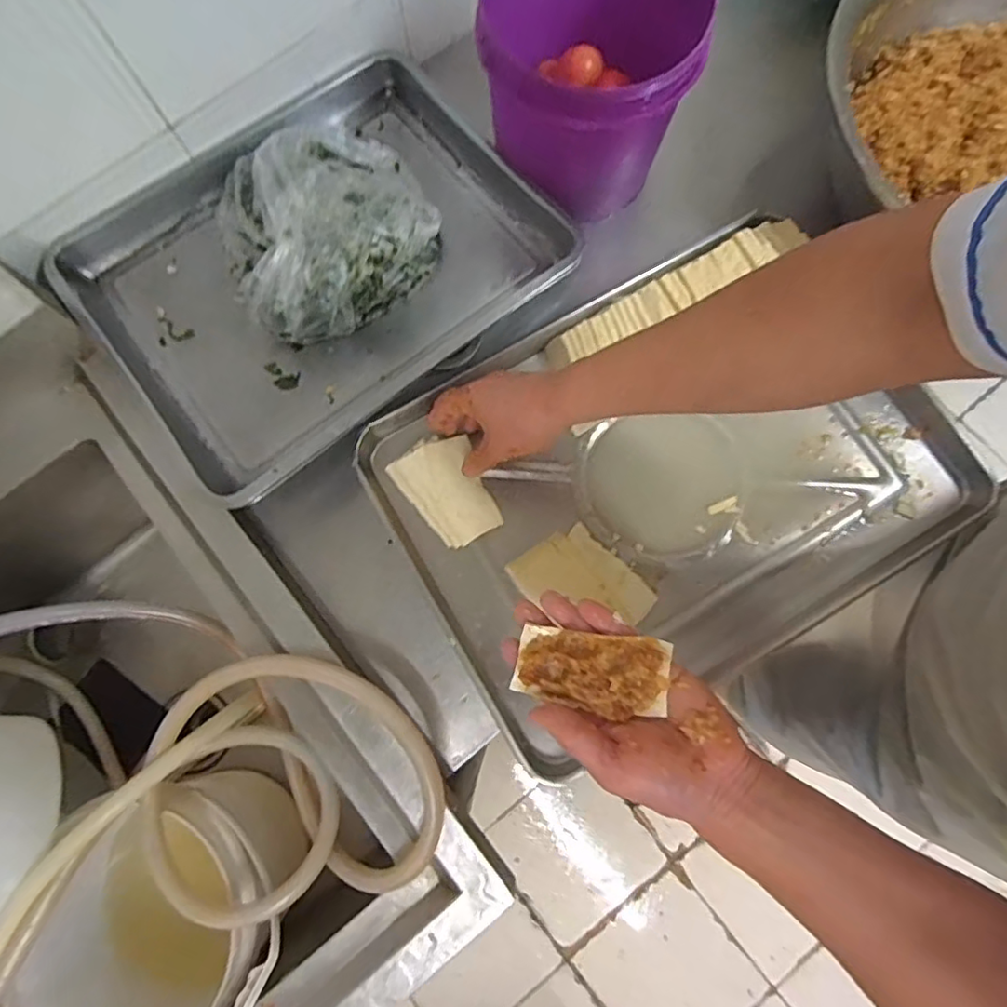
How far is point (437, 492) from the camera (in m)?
0.615
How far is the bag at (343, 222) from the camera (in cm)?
62.1
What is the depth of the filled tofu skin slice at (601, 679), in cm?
42.7
